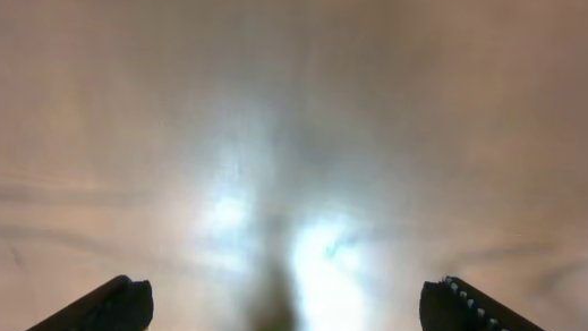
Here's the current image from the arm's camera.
Give me the depth of the spot at 145,231. Answer in a sentence.
The camera is 33 centimeters from the spot at 145,231.
please estimate depth for the spot at 39,160
Tell me briefly.
Roughly 31 centimeters from the viewpoint.
distance from the spot at 525,218 to the spot at 458,184? Tell me briefly.
~7 centimeters
The spot at 17,94 vs the spot at 306,294, which is nearer the lens? Answer in a sentence.
The spot at 17,94 is the nearer one.
If you stretched a string from the spot at 306,294 straight to the spot at 145,231, how long would it be? Tell me briefly.
Somewhere around 16 centimeters.
Say how far the spot at 17,94 is from the spot at 577,162. Tell me briefly.
About 46 centimeters, straight-line.
